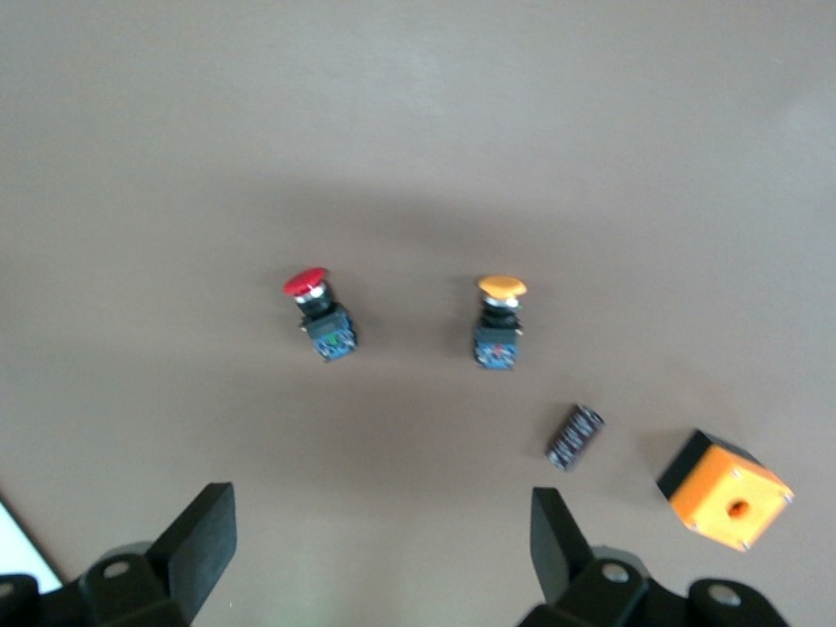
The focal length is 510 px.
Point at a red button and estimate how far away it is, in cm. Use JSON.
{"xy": [311, 277], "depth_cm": 43.4}
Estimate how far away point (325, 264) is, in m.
0.451
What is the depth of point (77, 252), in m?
0.441
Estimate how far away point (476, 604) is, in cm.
58.9
